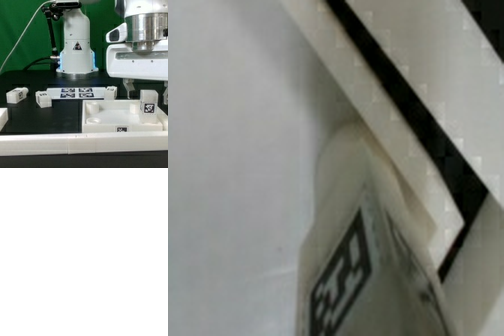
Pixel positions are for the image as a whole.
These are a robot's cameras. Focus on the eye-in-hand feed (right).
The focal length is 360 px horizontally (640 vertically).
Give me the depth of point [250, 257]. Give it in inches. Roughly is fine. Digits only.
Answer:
6
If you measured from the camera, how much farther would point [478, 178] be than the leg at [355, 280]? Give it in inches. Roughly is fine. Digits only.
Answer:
3
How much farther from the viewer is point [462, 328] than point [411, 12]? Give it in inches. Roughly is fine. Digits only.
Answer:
1
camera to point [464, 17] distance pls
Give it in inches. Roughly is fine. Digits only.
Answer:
4
